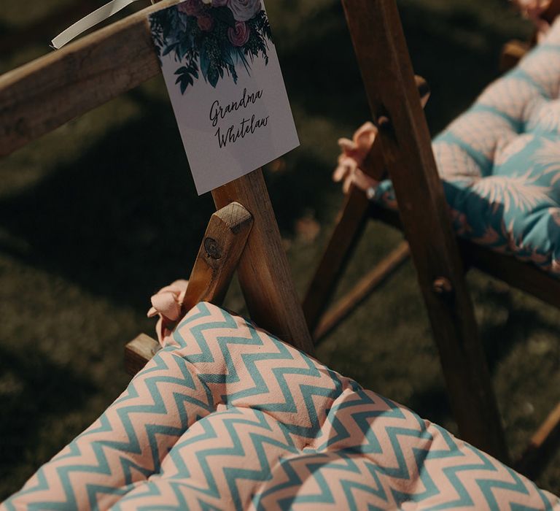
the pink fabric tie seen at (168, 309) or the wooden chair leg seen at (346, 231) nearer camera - The pink fabric tie.
